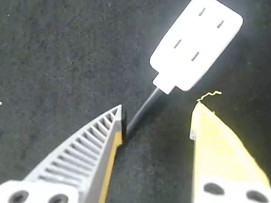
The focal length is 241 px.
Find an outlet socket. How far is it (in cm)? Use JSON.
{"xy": [195, 41], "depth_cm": 12.8}
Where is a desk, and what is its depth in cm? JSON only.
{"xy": [36, 31], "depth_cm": 17.2}
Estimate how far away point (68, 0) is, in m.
0.169
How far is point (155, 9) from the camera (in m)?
0.155
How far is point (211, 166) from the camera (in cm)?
8.6
